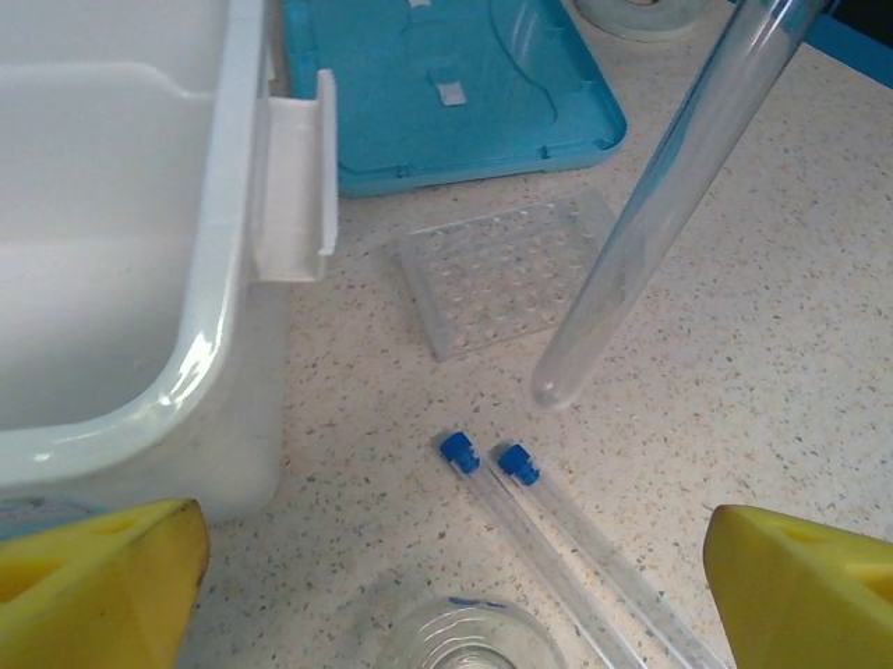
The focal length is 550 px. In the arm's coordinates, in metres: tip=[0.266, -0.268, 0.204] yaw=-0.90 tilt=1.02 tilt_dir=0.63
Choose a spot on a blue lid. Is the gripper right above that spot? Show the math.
Blue lid: pixel (447, 84)
Where the gripper would land: (429, 613)
Offset right in the image ≈ 0.005 m
Offset up in the image ≈ 0.384 m
Image right, in the arm's axes = (cos(yaw), sin(yaw)) = (cos(-0.90), sin(-0.90)) = (0.622, -0.783)
Image up, in the arm's axes = (-sin(yaw), cos(yaw)) = (0.783, 0.622)
Move = offset right × image right + offset up × image up = 0.005 × (0.622, -0.783) + 0.384 × (0.783, 0.622) = (0.304, 0.235) m
New position = tip + move = (0.266, -0.268) + (0.304, 0.235) = (0.570, -0.033) m
Distance to move = √(0.304² + 0.235²) = 0.384 m
Lined up (within 0.02 m)? 0.384 ≥ 0.02, so no
